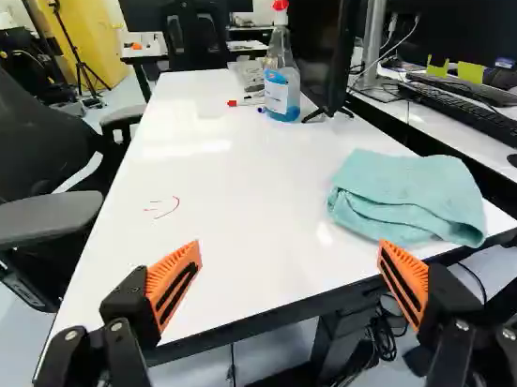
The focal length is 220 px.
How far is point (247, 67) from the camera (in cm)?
100.2
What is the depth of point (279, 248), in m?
0.288
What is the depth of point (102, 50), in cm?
364.0
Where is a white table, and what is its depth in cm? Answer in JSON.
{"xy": [250, 230], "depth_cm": 31.0}
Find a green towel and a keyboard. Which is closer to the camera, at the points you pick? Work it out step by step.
Green towel: pixel (409, 193), depth: about 33.0 cm
Keyboard: pixel (470, 110), depth: about 59.2 cm
Comparison: 33.0 < 59.2
Closer to the camera: green towel
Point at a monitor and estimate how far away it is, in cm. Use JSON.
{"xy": [317, 29], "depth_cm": 50.8}
